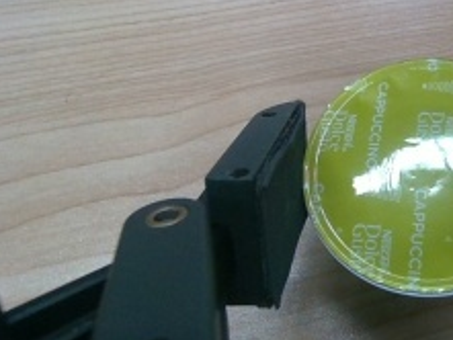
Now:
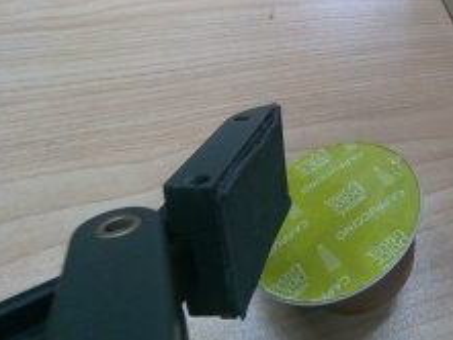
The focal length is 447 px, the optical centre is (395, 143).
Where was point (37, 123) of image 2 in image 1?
[57, 72]
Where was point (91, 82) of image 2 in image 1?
[114, 27]
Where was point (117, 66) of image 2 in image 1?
[143, 9]
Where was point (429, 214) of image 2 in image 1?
out of view
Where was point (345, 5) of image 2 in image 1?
out of view
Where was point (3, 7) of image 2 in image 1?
out of view
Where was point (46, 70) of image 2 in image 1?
[67, 14]
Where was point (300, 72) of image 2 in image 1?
[347, 14]
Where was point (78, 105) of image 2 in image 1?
[101, 52]
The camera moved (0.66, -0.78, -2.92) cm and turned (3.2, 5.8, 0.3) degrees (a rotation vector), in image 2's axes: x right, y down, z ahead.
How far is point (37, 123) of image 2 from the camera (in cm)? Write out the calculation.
Same point in image 1: (57, 72)
Lens distortion: too large to triangulate
Depth ~ 16.5 cm
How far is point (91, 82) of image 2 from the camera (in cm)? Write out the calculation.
Same point in image 1: (114, 27)
Lens distortion: small
Corrected for the turn = (114, 27) rotated by (-3.2, -5.8, -0.3) degrees = (50, 48)
Disparity in x = 50 - 91 = -41 px
Pixels from centre = 50 - 395 = -345 px
Depth = (focal length * move right - pixels from centre * move ahead) / disparity = (447 * 0.66 - (-345) * (-2.92)) / (-41) = (295.02 - 1007.4) / (-41) = -712.38 / (-41) = 17.4 cm
